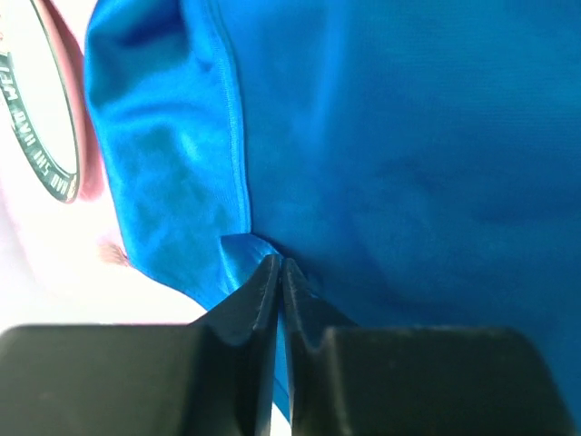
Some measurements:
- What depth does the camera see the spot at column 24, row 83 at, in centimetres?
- The camera is 33.0 cm from the spot at column 24, row 83.
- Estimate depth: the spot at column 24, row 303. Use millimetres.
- Approximately 469 mm.
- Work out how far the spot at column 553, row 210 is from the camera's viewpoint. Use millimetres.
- About 95 mm from the camera.
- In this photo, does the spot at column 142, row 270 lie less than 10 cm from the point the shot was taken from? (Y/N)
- N
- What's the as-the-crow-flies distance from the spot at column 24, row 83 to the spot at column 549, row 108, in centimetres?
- Around 40.6 cm, point to point.
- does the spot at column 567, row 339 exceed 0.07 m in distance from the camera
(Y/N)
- Y
